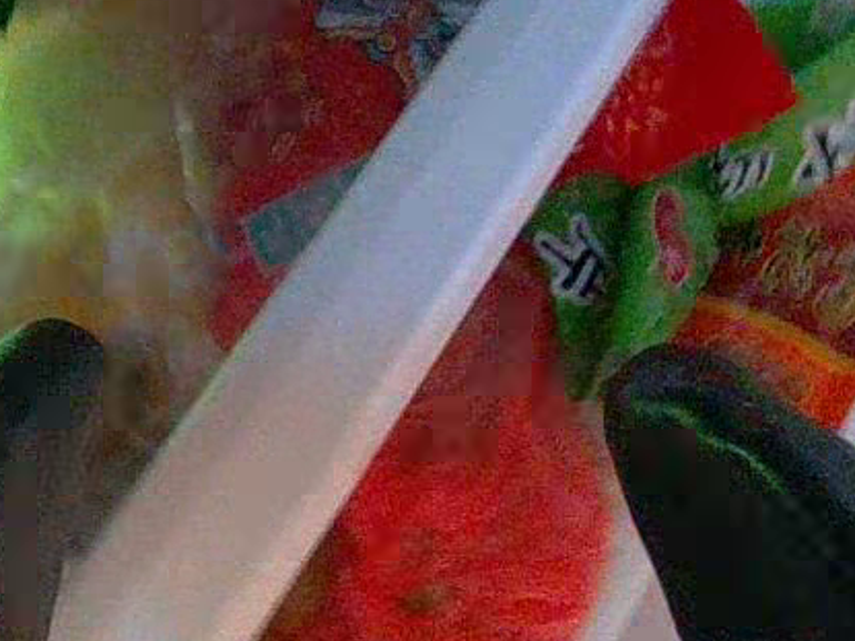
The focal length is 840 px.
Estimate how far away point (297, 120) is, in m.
0.216
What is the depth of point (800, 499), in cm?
6.7
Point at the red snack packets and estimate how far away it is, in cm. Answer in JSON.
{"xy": [466, 559], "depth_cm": 21.6}
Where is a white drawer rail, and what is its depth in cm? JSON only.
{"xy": [404, 268], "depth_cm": 12.7}
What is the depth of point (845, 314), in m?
0.262
